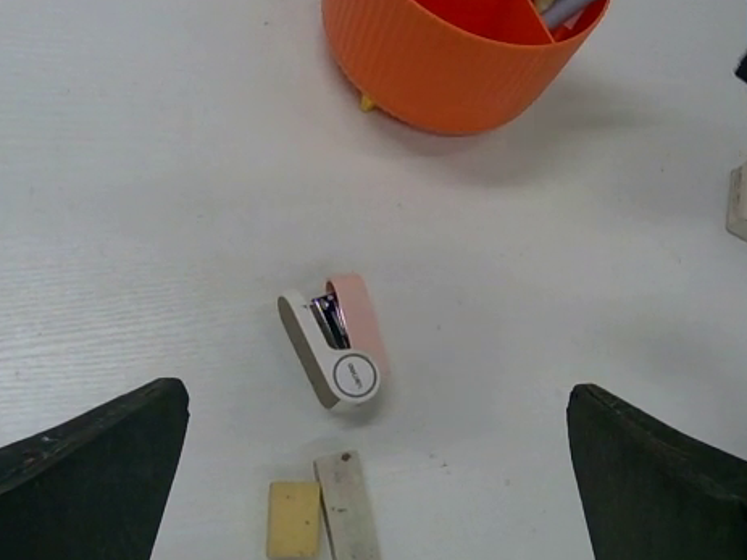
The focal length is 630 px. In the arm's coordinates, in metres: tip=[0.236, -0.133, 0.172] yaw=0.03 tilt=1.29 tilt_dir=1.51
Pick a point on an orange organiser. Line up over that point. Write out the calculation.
Orange organiser: pixel (441, 41)
Where the gripper would land: (277, 479)
Offset right in the picture ≈ 0.050 m
Offset up in the picture ≈ 0.198 m
Picture right, in the arm's axes = (cos(yaw), sin(yaw)) = (cos(0.03), sin(0.03)) = (1.000, 0.030)
Picture up, in the arm's axes = (-sin(yaw), cos(yaw)) = (-0.030, 1.000)
Move = offset right × picture right + offset up × picture up = 0.050 × (1.000, 0.030) + 0.198 × (-0.030, 1.000) = (0.044, 0.200) m
Target = tip + move = (0.236, -0.133) + (0.044, 0.200) = (0.280, 0.067) m
Length of the move = √(0.044² + 0.200²) = 0.205 m
Lined up already (within 0.02 m)? 0.205 ≥ 0.02, so no
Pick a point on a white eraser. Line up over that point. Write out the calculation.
White eraser: pixel (742, 207)
Where the gripper would land: (277, 479)
Offset right in the picture ≈ 0.299 m
Offset up in the picture ≈ 0.195 m
Picture right, in the arm's axes = (cos(yaw), sin(yaw)) = (cos(0.03), sin(0.03)) = (1.000, 0.030)
Picture up, in the arm's axes = (-sin(yaw), cos(yaw)) = (-0.030, 1.000)
Move = offset right × picture right + offset up × picture up = 0.299 × (1.000, 0.030) + 0.195 × (-0.030, 1.000) = (0.293, 0.204) m
Target = tip + move = (0.236, -0.133) + (0.293, 0.204) = (0.529, 0.071) m
Length of the move = √(0.293² + 0.204²) = 0.357 m
Lined up already (within 0.02 m)? 0.357 ≥ 0.02, so no
